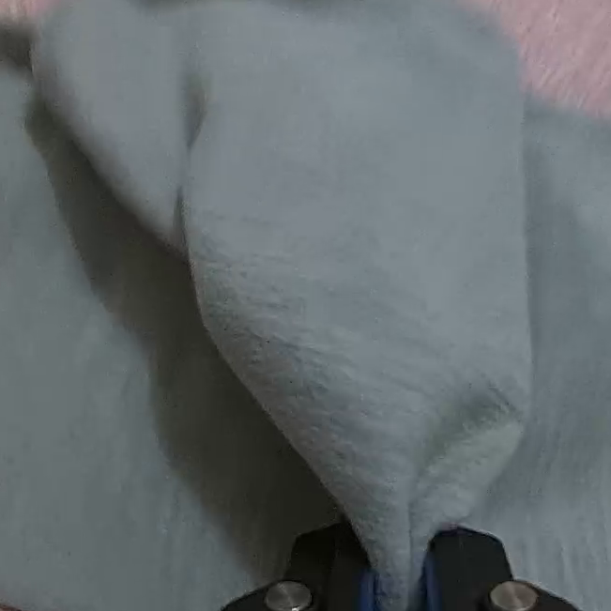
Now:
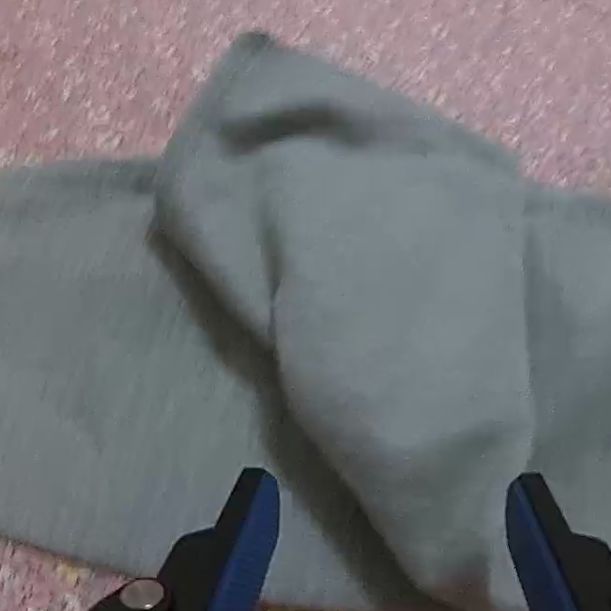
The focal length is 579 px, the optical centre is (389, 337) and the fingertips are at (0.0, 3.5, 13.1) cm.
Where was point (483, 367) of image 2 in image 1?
[470, 303]
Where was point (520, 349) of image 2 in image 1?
[518, 290]
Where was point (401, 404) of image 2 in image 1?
[361, 336]
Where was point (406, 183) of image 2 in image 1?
[375, 54]
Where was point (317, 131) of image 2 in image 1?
out of view
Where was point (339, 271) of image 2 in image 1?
[280, 163]
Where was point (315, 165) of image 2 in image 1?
[254, 24]
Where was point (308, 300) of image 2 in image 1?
[236, 188]
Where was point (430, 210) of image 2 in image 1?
[404, 89]
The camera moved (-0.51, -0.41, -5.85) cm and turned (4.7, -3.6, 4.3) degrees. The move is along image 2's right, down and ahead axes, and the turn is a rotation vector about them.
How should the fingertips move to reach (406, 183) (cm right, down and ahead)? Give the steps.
Same point in image 1: (375, 54)
Lens distortion: too large to triangulate
Estimated depth ≈ 20.0 cm
Right of the camera ≈ 0.6 cm
Down from the camera ≈ -5.5 cm
From the fingertips = (right, down, depth) - fingertips = (0.6, -5.5, 20.0) - (0.0, 3.5, 13.1) = (0.6, -9.0, 6.9) cm
Between the fingers? no
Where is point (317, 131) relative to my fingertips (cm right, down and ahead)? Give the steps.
Same point in image 1: out of view, so can't triangulate
Estimated depth ≈ 20.1 cm
Right of the camera ≈ -2.6 cm
Down from the camera ≈ -7.5 cm
From the fingertips = (right, down, depth) - fingertips = (-2.6, -7.5, 20.1) - (0.0, 3.5, 13.1) = (-2.6, -11.0, 7.0) cm
Between the fingers? no
